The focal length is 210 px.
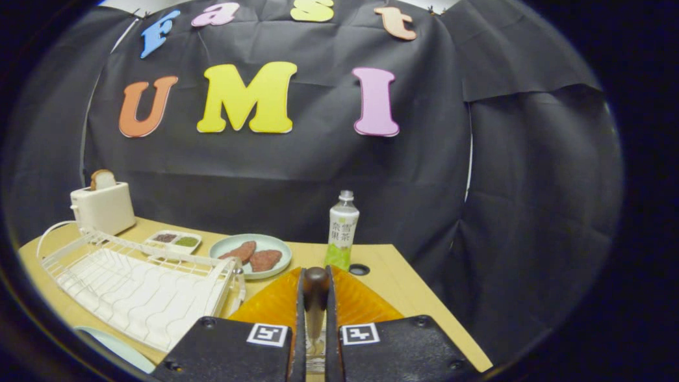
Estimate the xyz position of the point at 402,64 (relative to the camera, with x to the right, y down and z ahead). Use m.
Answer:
(0.260, -0.549, 0.635)

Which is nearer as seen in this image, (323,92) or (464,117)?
(323,92)

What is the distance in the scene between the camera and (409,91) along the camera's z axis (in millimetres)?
657

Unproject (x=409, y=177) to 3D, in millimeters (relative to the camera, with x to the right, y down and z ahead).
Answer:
(247, -54, 706)

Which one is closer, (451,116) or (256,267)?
(256,267)

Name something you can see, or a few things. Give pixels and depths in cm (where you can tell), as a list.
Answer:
- green-labelled bottle (342, 232): 40.3 cm
- white toaster (103, 207)
- pale green dish (261, 241): 54.4 cm
- orange ribbed plate (278, 304)
- small white tray (175, 240): 45.1 cm
- white wire rack (142, 284)

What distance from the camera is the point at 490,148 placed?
58.8 centimetres

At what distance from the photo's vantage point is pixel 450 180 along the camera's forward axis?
71.9cm

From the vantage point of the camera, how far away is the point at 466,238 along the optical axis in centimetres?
68.5

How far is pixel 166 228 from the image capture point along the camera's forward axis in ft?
1.771

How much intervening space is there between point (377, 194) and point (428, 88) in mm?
518

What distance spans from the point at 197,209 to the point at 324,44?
2.736 ft

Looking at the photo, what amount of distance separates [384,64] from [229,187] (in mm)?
752

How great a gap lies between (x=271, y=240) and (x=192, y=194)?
35.1 centimetres

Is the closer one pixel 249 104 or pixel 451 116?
pixel 249 104

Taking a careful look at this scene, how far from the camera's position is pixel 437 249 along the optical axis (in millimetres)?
757

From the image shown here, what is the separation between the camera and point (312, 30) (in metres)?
0.565

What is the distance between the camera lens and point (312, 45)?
1.904 feet
